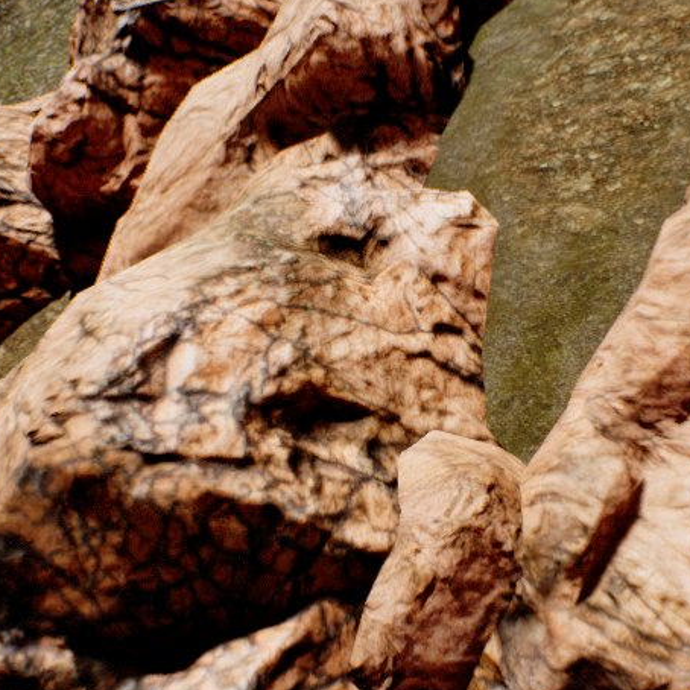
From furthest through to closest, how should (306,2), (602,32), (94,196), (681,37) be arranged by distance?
(94,196) → (306,2) → (602,32) → (681,37)

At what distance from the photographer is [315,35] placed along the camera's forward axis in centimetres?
1376

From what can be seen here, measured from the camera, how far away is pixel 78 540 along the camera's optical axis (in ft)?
24.6

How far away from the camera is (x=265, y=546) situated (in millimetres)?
7301

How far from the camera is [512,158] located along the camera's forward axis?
40.6 ft

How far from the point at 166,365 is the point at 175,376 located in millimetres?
268

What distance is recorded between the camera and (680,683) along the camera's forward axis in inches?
235

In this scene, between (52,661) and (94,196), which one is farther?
(94,196)

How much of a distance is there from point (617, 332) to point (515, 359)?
9.06 ft

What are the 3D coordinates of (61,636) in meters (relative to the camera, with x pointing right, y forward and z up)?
(-4.21, 7.62, -4.34)

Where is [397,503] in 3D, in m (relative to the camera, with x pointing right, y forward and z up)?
(0.89, 8.07, -2.62)

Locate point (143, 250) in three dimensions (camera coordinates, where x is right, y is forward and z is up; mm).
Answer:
(-7367, 18249, 3519)

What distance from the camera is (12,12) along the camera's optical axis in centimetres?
4917

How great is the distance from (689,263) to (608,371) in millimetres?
2064

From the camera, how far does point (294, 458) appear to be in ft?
25.9

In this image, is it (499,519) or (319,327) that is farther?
(319,327)

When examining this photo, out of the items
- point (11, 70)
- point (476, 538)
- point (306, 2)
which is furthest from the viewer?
point (11, 70)

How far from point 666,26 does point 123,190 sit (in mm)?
20350

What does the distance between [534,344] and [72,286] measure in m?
21.4

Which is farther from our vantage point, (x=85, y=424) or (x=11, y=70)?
(x=11, y=70)

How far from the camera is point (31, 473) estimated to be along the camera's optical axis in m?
7.45

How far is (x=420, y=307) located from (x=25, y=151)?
2606cm

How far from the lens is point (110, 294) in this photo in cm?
1033
